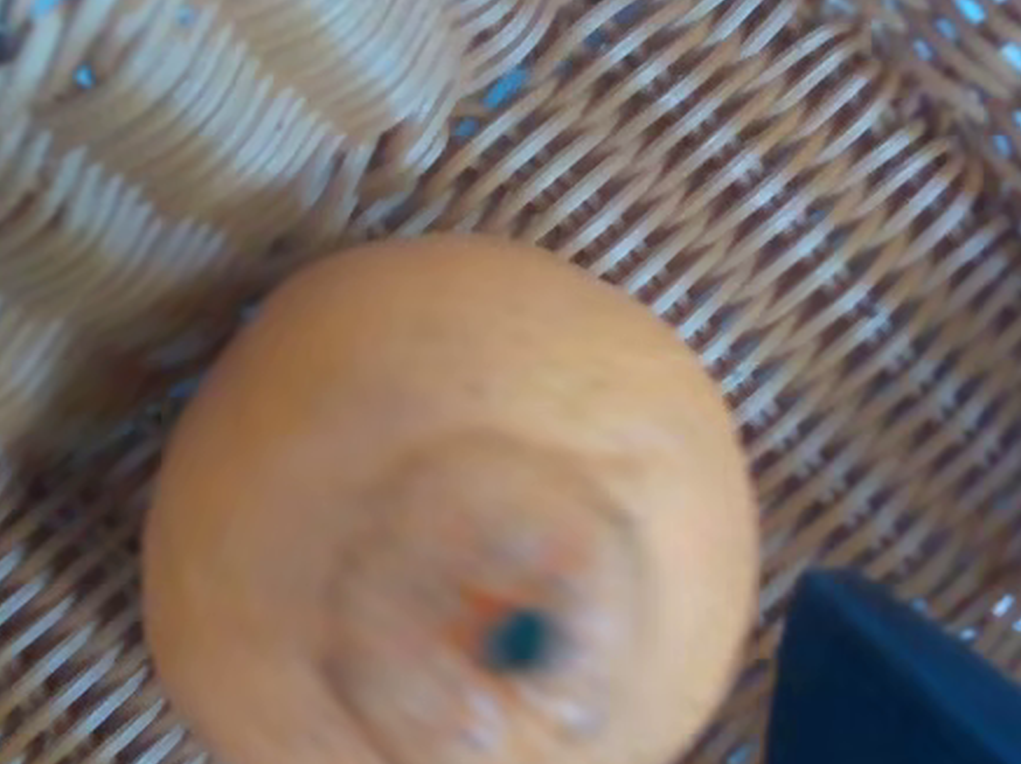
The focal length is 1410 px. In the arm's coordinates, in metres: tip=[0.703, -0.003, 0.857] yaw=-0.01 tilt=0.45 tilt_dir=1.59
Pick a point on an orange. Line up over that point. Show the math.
Orange: at (454, 545)
Going straight down, the gripper lands at: (357, 623)
Gap right in the picture ≈ 0.011 m
Gap up in the picture ≈ 0.008 m
Picture right, in the arm's axes = (cos(yaw), sin(yaw)) = (cos(-0.01), sin(-0.01)) = (1.000, -0.010)
Picture up, in the arm's axes = (-sin(yaw), cos(yaw)) = (0.010, 1.000)
Move = gap right × picture right + gap up × picture up = 0.011 × (1.000, -0.010) + 0.008 × (0.010, 1.000) = (0.011, 0.008) m
New position = tip + move = (0.703, -0.003) + (0.011, 0.008) = (0.714, 0.005) m
Distance to move = √(0.011² + 0.008²) = 0.014 m
Lined up to begin with (within 0.02 m)? 0.014 < 0.02, so yes
